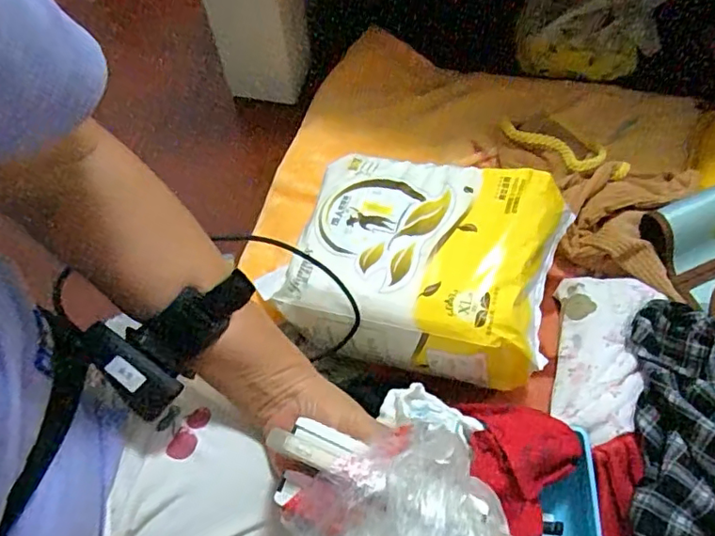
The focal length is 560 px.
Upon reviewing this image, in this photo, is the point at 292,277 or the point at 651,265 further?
the point at 651,265

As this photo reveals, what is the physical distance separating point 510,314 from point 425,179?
0.198 meters

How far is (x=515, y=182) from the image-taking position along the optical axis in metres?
0.604

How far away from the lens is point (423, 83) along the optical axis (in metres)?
0.949

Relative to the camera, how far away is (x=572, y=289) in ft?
2.233

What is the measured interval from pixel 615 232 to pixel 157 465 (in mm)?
582

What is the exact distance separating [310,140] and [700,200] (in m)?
0.566

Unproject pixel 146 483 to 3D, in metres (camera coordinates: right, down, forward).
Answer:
(-0.140, 0.145, 0.393)

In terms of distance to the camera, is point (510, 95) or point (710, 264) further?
point (510, 95)

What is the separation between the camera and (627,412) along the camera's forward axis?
571 millimetres

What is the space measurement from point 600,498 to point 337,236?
1.208 ft

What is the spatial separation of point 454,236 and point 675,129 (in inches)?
22.77

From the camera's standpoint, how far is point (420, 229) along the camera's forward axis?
23.24 inches

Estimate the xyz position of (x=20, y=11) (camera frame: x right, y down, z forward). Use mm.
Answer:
(-138, -106, 250)

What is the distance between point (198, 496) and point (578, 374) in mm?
426

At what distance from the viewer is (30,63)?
0.258m

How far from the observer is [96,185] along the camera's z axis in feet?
1.148

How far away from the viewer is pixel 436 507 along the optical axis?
0.300 meters

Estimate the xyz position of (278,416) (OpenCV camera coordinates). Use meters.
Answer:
(-0.053, 0.101, 0.389)

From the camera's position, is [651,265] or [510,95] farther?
[510,95]

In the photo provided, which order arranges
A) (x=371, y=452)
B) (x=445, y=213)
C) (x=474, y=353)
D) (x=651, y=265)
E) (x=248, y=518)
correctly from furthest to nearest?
(x=651, y=265) > (x=445, y=213) > (x=474, y=353) > (x=248, y=518) > (x=371, y=452)

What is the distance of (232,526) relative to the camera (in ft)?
1.267

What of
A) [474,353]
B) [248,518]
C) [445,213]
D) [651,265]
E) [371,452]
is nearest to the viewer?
[371,452]
